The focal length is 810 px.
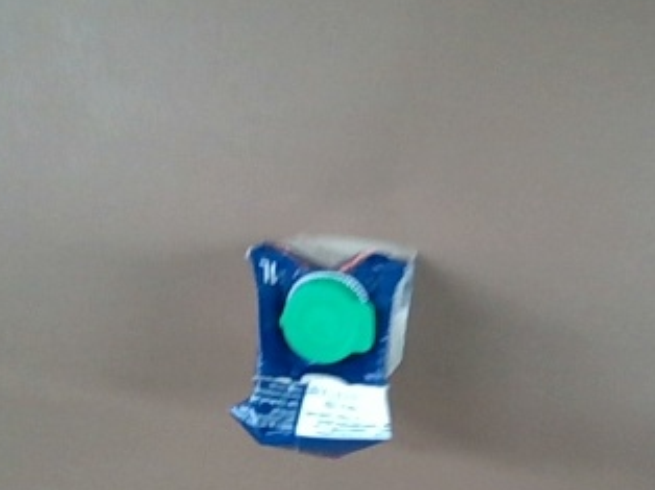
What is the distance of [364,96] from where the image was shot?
492 millimetres

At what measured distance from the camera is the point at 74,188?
514mm

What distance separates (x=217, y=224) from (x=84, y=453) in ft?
0.565

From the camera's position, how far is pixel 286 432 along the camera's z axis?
30.5 cm

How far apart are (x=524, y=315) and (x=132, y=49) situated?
0.286 m

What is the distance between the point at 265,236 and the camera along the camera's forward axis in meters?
0.501

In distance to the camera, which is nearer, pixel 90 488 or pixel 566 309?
pixel 566 309

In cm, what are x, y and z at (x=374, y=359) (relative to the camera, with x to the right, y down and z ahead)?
(1.8, 4.4, 30.3)

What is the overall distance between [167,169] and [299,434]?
25.1 centimetres

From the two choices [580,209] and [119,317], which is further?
[119,317]

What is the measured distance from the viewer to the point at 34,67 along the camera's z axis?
1.689 feet

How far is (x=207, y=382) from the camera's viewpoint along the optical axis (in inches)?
19.97

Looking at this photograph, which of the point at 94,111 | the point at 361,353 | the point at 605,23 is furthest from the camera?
the point at 94,111

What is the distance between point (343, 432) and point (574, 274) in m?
0.236

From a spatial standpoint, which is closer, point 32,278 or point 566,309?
point 566,309

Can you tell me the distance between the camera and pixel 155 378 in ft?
1.677

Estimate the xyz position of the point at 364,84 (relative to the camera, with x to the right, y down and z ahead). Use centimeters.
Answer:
(2.2, -9.4, 49.2)

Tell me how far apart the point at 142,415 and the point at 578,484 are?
27.8 centimetres

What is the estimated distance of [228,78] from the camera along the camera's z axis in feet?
1.645

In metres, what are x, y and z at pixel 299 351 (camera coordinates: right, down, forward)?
(-0.010, 0.040, 0.302)

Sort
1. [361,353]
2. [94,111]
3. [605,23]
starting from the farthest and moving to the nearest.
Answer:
[94,111]
[605,23]
[361,353]

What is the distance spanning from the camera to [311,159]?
49.7cm

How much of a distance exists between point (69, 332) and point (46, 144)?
11.6cm
